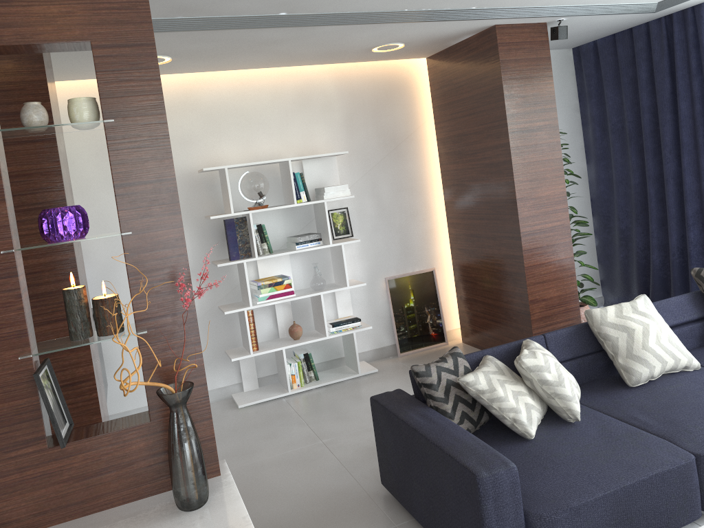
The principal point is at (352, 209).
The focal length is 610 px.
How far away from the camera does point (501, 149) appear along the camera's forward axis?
4.50m

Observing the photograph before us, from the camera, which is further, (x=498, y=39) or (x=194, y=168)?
(x=194, y=168)

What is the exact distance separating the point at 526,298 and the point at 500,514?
8.04ft

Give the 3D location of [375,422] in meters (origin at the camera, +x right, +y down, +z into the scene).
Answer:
(0.12, 1.08, 3.07)

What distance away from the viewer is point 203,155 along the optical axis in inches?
187

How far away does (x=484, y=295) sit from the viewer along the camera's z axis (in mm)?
5009

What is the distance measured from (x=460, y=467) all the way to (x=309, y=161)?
317cm

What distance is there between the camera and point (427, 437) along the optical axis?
2.53 m

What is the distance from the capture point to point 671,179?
5050 millimetres

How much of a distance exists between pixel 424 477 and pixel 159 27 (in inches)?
102

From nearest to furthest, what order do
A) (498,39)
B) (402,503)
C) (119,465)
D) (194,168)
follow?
1. (119,465)
2. (402,503)
3. (498,39)
4. (194,168)

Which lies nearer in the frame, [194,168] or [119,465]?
[119,465]

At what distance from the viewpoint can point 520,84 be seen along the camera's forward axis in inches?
174

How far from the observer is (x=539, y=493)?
2.34 m

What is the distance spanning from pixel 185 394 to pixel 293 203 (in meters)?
1.59

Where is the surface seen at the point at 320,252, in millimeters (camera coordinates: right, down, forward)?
(-263, 360, 5102)

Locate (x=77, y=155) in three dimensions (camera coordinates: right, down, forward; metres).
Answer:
(-2.00, -0.40, 4.42)

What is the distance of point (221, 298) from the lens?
15.8 ft

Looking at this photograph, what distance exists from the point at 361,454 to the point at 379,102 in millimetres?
2939

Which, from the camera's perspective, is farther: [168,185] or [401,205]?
[401,205]

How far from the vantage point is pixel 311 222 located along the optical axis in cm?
507

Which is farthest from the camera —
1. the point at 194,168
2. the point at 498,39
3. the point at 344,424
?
the point at 194,168

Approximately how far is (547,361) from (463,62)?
263 cm
